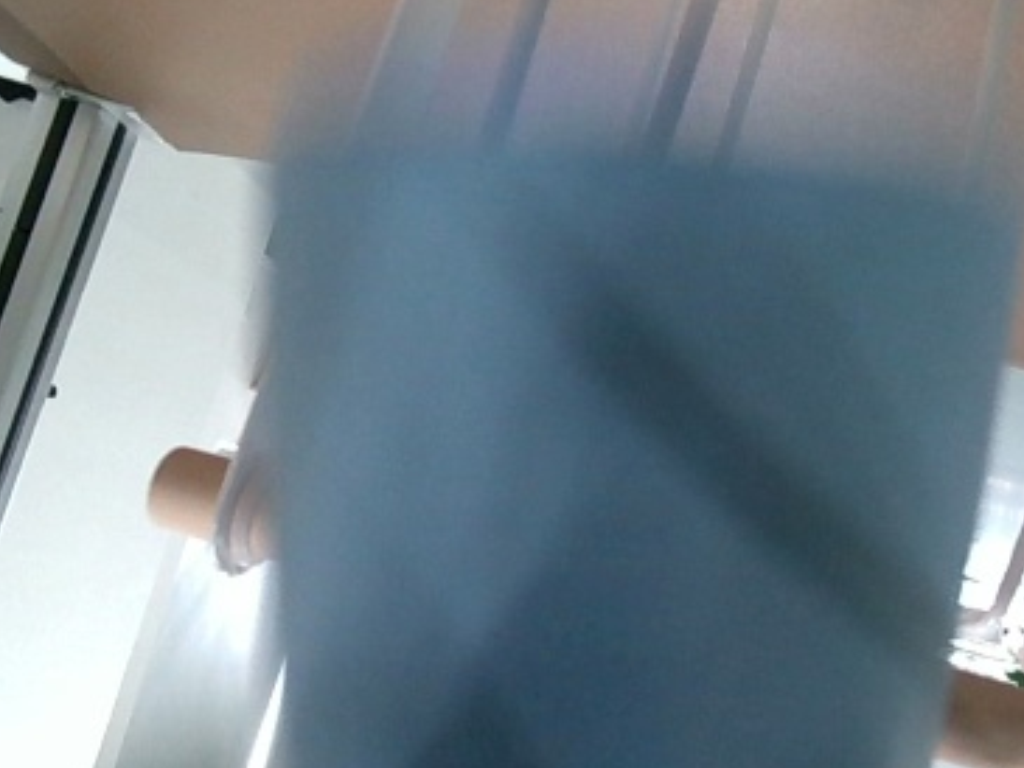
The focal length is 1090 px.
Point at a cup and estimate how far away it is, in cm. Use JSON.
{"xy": [629, 643], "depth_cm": 11.3}
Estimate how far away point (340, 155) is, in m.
0.109
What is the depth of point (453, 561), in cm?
11.4
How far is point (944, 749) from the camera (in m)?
0.150
